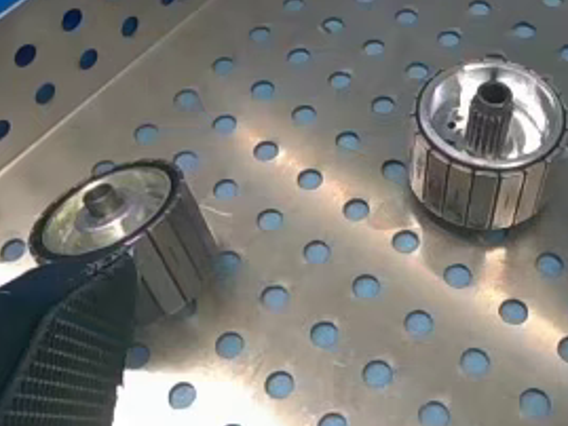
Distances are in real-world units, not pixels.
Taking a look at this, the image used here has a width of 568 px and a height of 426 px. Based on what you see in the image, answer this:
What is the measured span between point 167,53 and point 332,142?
0.210ft

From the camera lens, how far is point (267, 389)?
0.204 metres

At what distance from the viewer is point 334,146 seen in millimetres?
240

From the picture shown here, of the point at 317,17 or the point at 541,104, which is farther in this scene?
the point at 317,17

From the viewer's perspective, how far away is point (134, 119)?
0.828ft

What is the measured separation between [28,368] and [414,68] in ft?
0.662

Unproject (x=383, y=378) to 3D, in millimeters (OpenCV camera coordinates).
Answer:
(24, 40, 202)

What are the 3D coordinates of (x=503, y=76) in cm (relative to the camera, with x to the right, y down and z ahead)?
(5.7, -3.6, 21.6)

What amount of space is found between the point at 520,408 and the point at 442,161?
0.062 m

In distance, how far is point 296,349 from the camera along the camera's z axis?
208 mm

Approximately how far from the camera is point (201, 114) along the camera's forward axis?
0.251m

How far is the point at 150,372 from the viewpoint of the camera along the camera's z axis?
0.208 meters

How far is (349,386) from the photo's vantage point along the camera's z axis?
0.201 metres

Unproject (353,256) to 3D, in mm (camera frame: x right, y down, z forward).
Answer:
(18, 11, 219)

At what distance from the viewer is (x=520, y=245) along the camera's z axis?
8.54 inches

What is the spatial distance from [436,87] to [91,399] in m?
0.150

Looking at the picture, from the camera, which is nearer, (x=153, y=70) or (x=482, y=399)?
(x=482, y=399)

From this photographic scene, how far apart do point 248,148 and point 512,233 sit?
78 mm

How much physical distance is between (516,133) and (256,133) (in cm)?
7.6

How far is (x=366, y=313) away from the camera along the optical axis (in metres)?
0.211
